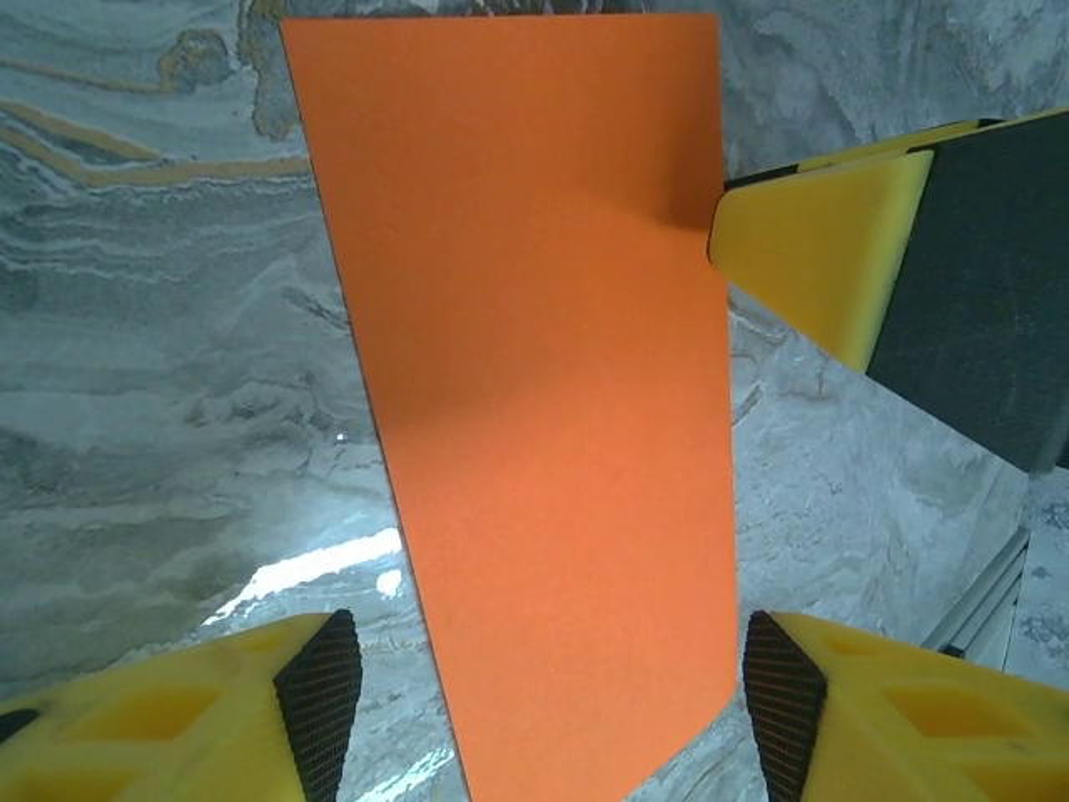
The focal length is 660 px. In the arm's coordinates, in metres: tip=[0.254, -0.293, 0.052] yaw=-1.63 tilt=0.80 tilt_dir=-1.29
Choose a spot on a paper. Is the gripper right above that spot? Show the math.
Paper: pixel (535, 386)
Spot straight below the gripper: (400, 559)
Error right in the picture ≈ 0.030 m
Error up in the picture ≈ 0.029 m
Picture right, in the arm's axes = (cos(yaw), sin(yaw)) = (cos(-1.63), sin(-1.63)) = (-0.059, -0.998)
Picture up, in the arm's axes = (-sin(yaw), cos(yaw)) = (0.998, -0.059)
Move = error right × picture right + error up × picture up = 0.030 × (-0.059, -0.998) + 0.029 × (0.998, -0.059) = (0.027, -0.032) m
Goal = tip + move = (0.254, -0.293) + (0.027, -0.032) = (0.281, -0.325) m
Length of the move = √(0.027² + (-0.032)²) = 0.042 m
Lined up (within 0.02 m)? 0.042 ≥ 0.02, so no
